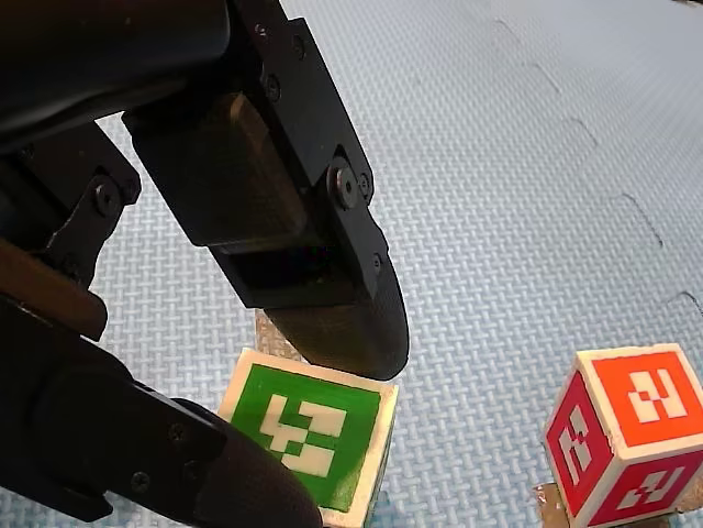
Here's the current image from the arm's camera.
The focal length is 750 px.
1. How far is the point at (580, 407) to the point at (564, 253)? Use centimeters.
9.7 centimetres
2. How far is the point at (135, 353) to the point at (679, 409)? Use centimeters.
14.8 centimetres
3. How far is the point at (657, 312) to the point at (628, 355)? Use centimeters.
7.9 centimetres
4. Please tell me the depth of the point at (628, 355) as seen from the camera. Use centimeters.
16.6 centimetres
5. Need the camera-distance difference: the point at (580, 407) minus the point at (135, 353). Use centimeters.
-4.2 centimetres
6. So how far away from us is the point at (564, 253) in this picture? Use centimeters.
25.1 centimetres
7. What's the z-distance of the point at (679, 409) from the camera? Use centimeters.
15.5 centimetres
